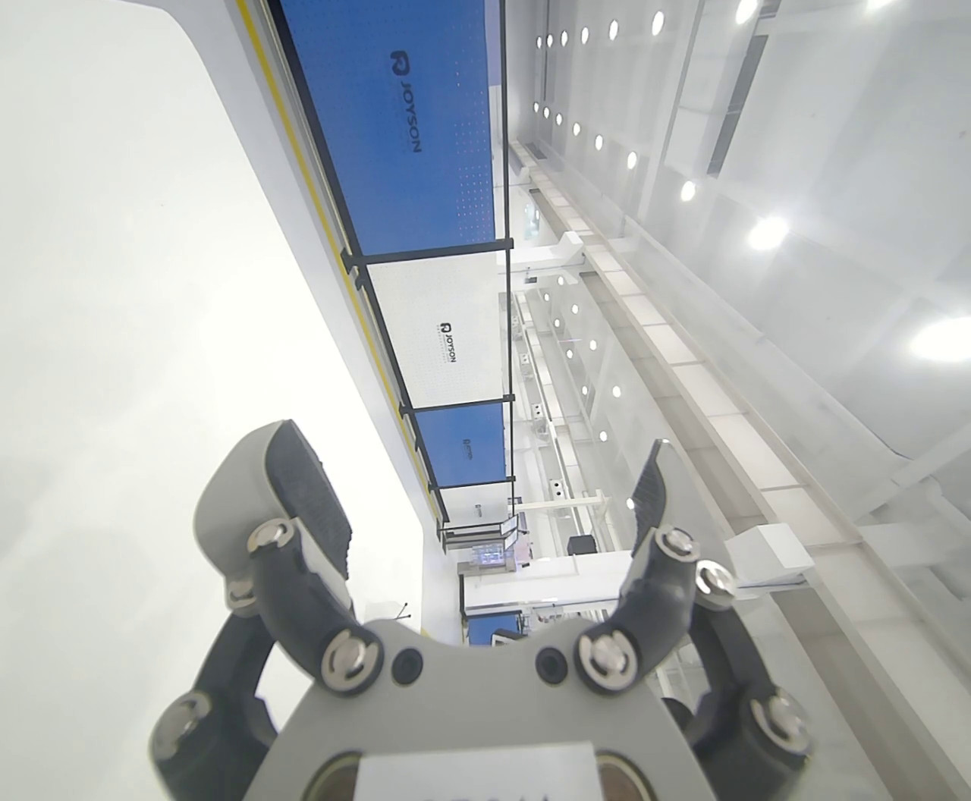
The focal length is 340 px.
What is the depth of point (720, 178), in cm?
352.6
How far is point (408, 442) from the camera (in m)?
2.799
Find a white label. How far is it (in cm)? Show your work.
Location: (531, 771)
Opposite edges: (358, 771), (597, 771)
Size in the image = 597 − 358 = 239 px
Actual size ≈ 3.4 cm
Depth = focal length × actual size ÷ size in the image = 340 × 3.4 ÷ 239 = 4.8 cm
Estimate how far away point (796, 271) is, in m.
3.053
